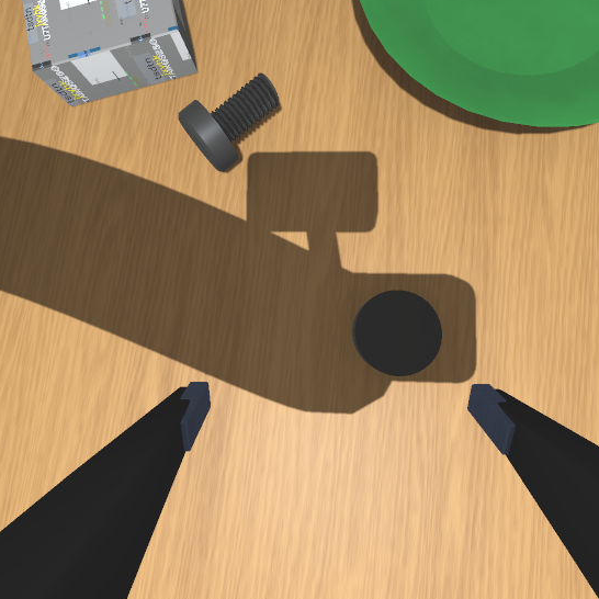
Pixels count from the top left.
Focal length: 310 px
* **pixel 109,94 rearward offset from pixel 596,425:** 0.041m
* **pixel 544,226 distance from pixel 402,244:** 0.086m
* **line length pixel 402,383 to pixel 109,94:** 0.269m
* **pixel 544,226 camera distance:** 0.185m
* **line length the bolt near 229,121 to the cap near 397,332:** 0.153m
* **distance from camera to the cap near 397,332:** 0.170m
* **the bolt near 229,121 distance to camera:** 0.179m
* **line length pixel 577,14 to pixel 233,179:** 0.243m
